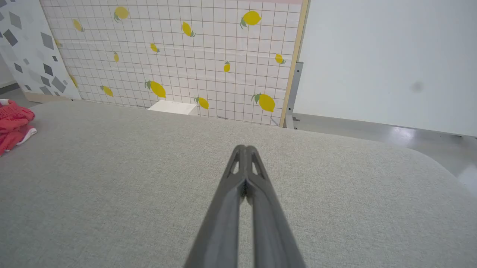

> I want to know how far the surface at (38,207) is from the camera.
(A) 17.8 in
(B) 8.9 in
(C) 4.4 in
B
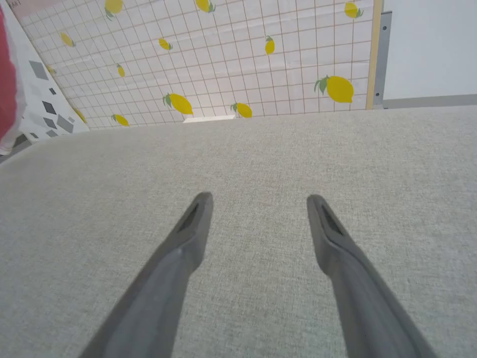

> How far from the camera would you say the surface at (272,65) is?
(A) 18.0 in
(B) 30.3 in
B
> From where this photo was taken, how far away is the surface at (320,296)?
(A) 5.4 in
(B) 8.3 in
A
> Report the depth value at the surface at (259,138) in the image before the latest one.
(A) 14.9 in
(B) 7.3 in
A
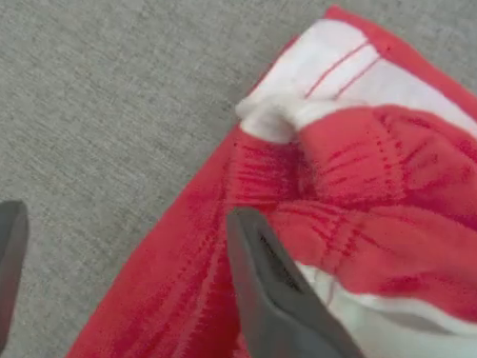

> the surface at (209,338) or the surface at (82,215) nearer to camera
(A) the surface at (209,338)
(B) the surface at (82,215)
A
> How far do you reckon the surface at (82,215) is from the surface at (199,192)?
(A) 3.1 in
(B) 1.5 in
B
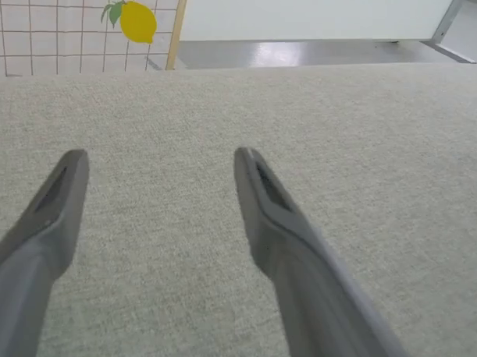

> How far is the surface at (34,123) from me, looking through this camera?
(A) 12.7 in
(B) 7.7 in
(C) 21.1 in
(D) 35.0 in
B
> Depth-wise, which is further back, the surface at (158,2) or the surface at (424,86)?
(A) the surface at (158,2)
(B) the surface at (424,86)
A
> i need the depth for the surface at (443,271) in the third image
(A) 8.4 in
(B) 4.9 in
B
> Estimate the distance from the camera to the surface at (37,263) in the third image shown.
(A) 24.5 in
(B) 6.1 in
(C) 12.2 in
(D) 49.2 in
B
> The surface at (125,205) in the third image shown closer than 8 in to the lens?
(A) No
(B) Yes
B
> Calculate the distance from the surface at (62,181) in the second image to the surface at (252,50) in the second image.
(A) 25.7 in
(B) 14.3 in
A
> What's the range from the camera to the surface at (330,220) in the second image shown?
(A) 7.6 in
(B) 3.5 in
B
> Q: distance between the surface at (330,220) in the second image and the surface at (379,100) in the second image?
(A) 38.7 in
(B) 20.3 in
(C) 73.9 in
A
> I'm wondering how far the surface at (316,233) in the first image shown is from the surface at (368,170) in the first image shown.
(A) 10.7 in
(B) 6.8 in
B
